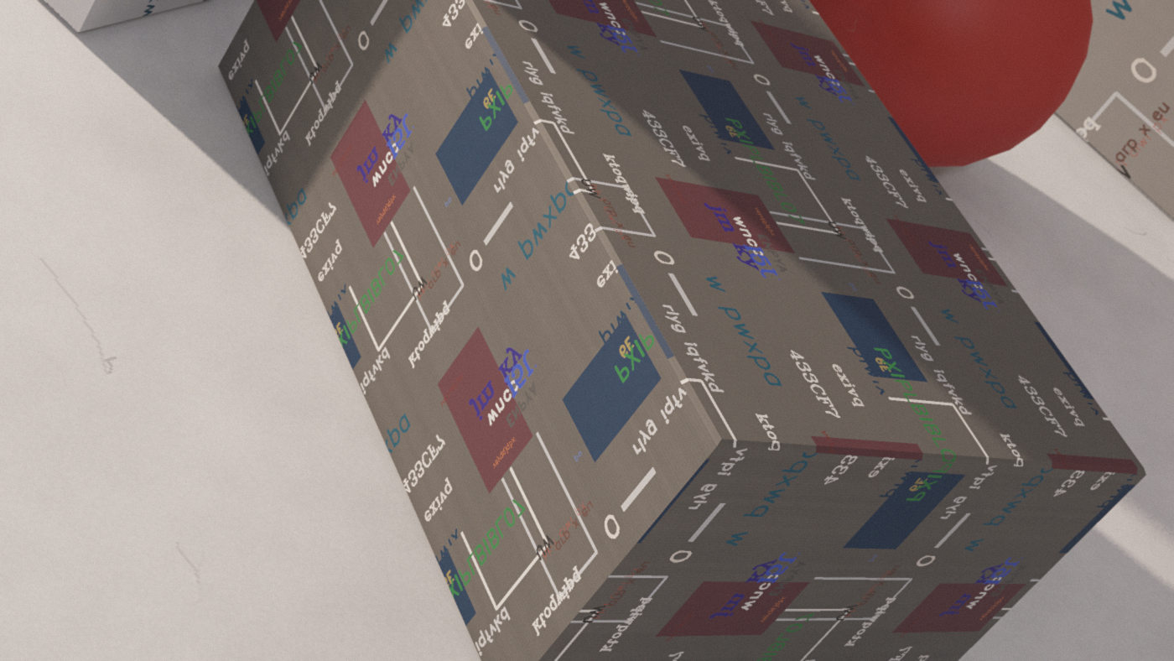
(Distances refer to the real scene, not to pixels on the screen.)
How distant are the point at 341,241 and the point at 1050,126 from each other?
0.34 m

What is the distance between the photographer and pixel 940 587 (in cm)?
35.7

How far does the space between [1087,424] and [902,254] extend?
0.04 metres

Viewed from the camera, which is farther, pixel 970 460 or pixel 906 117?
pixel 906 117

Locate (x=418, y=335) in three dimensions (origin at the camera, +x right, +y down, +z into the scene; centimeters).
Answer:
(-2.9, 0.1, 35.0)

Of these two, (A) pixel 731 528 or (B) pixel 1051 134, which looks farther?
(B) pixel 1051 134

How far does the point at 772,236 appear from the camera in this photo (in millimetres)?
344

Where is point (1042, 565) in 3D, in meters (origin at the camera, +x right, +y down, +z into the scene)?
(0.083, 0.043, 0.368)

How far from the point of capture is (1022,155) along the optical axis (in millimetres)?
616

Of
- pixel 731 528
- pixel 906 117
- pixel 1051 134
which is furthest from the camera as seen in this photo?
pixel 1051 134

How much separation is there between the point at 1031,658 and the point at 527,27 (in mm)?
171

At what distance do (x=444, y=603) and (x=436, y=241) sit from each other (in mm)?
62

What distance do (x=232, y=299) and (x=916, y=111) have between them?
0.22 m

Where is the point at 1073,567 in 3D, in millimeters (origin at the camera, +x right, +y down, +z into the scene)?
(109, 53, 454)

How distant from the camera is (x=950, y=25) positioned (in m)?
0.51

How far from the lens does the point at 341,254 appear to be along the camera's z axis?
37.0 centimetres

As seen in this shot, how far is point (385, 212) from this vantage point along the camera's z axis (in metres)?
0.36

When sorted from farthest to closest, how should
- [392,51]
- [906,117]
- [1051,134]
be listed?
[1051,134]
[906,117]
[392,51]

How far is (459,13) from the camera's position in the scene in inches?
13.71

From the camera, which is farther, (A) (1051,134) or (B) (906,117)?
(A) (1051,134)

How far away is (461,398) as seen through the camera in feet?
1.11

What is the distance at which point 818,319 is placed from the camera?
0.33 meters

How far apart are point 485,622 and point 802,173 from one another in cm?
10.2
